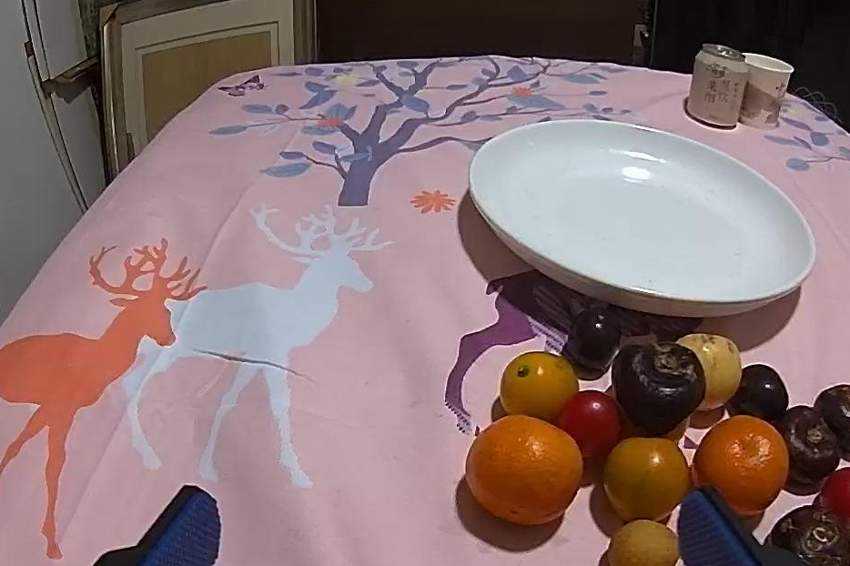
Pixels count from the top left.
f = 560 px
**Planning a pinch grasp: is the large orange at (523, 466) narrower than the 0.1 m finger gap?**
yes

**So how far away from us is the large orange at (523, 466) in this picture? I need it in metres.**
roughly 0.207 m

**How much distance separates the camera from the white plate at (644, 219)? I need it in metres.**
roughly 0.397 m

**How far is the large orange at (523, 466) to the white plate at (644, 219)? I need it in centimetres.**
roughly 26.3 cm

